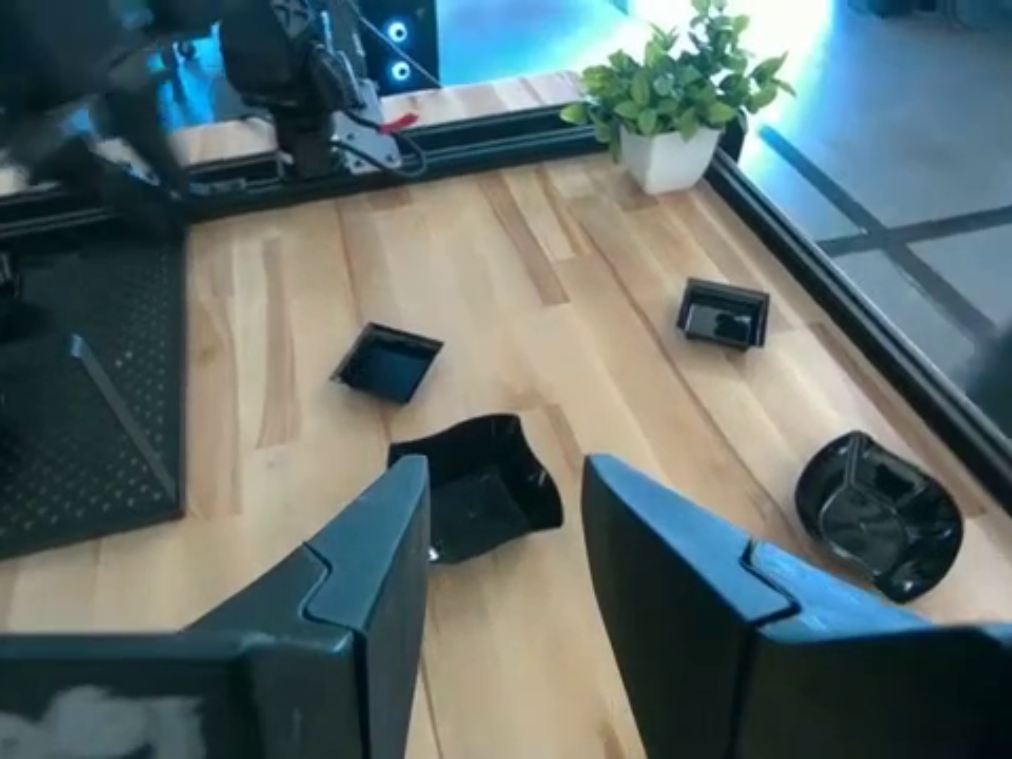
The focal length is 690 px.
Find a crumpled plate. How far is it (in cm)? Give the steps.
Location: (475, 490)
Endpoints: (453, 423), (498, 546)
Apparent size = sqrt((498 - 453)**2 + (546 - 423)**2) = 131 px
True size ~ 7.8 cm
Depth = focal length * true size / apparent size = 690 * 7.8 / 131 = 41.1 cm
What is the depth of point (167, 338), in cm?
53.4
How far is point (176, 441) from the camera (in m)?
0.47
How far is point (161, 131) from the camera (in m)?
0.35
